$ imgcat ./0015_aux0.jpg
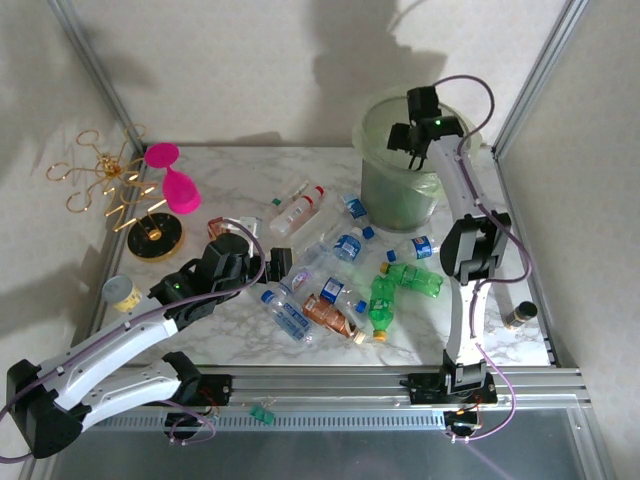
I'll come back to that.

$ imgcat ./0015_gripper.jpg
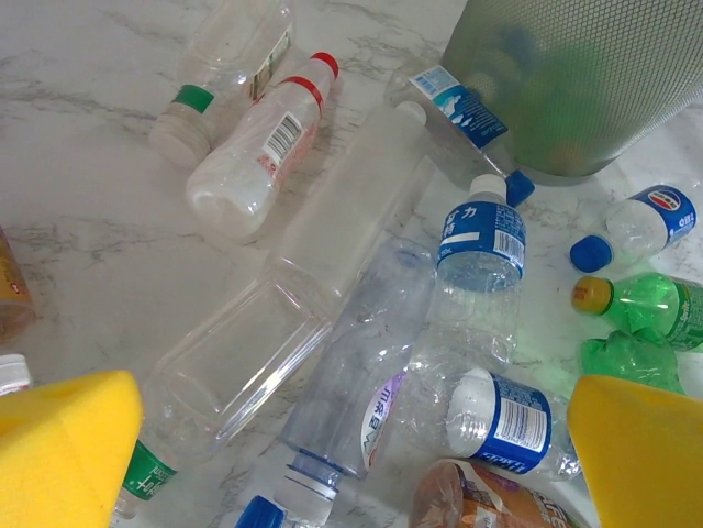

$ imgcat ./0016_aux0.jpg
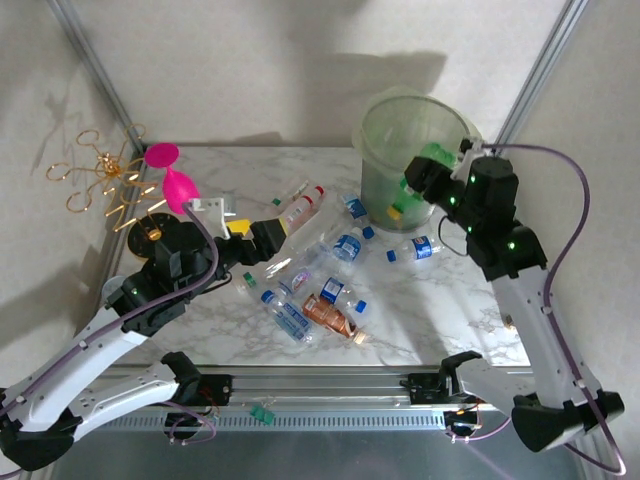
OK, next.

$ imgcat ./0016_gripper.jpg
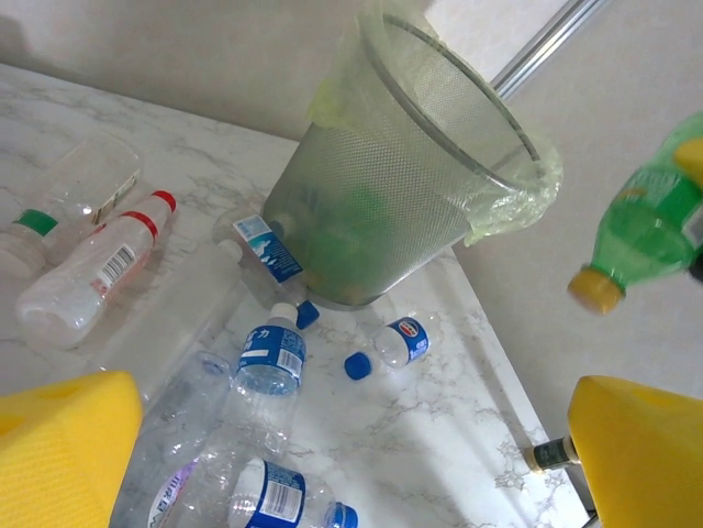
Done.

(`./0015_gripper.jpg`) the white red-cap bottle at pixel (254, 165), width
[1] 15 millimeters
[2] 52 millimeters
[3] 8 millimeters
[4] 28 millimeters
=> [2] 52 millimeters
